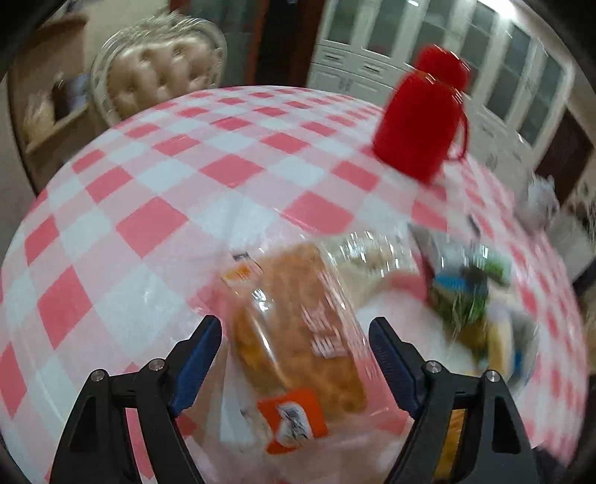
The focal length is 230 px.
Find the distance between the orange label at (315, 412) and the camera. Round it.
roughly 0.09 metres
